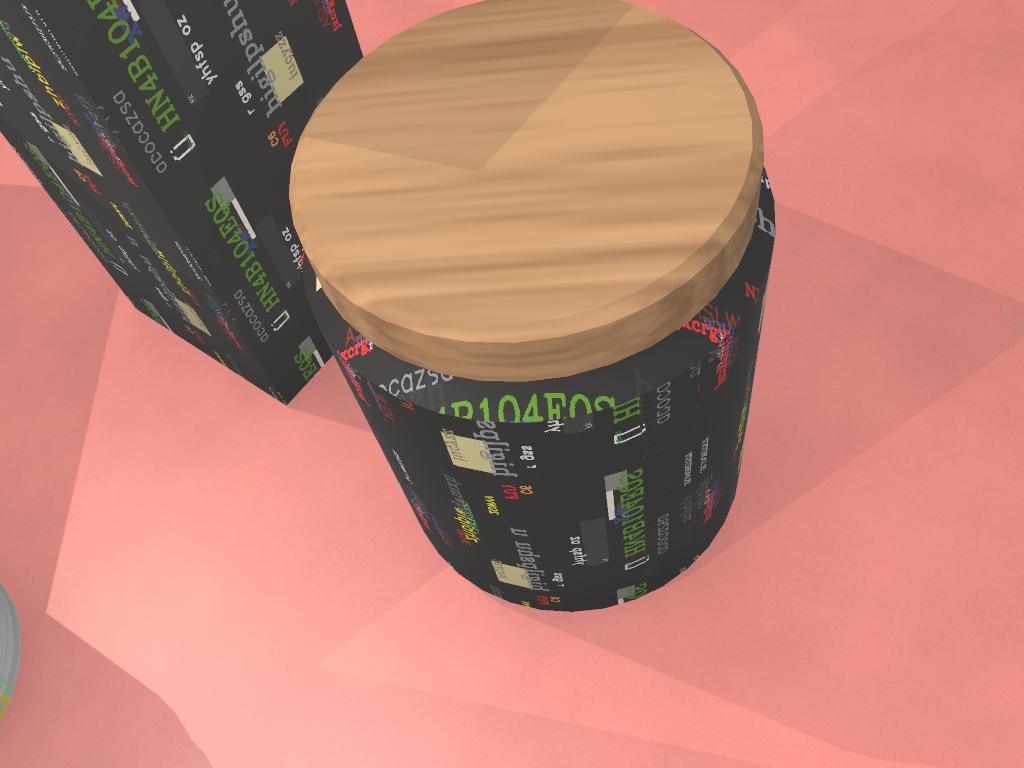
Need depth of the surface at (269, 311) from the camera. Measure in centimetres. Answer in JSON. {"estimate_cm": 26.1}
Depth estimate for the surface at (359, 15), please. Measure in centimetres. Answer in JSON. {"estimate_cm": 38.3}
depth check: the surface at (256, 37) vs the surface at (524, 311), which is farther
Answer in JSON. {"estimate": "surface at (256, 37)"}
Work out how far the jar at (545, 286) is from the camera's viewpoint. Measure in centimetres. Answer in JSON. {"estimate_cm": 14.8}
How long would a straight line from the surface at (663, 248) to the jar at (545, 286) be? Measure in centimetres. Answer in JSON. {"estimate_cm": 1.9}
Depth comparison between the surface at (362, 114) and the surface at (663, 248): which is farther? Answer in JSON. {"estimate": "surface at (362, 114)"}
